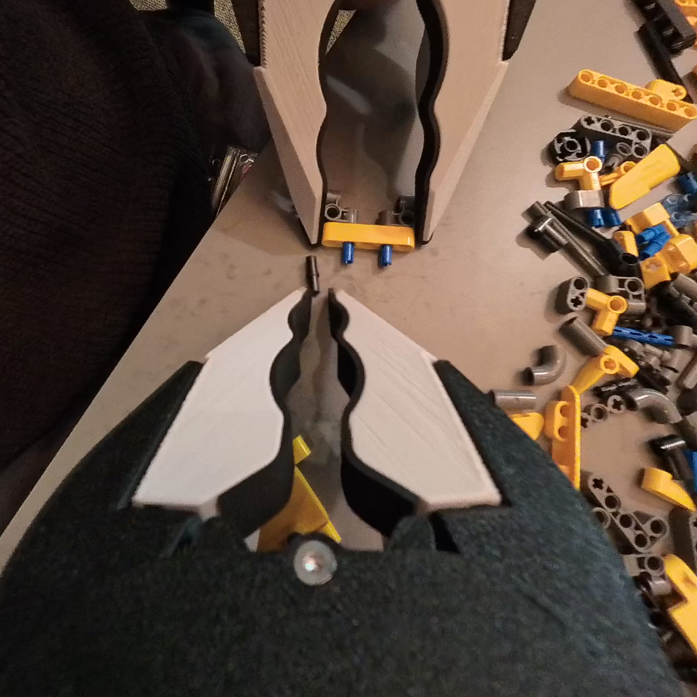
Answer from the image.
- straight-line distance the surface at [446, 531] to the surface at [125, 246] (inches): 8.5
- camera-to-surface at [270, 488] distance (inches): 2.8
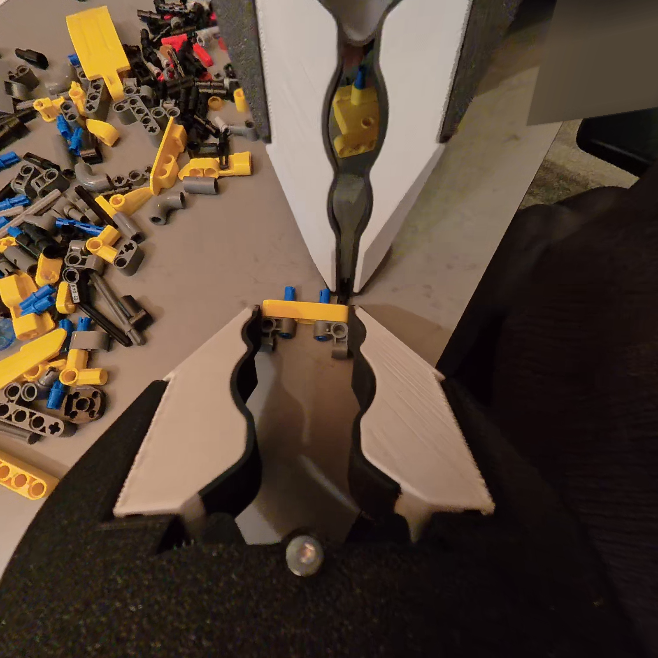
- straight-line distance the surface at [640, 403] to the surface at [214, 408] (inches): 6.5
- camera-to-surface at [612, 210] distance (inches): 8.6
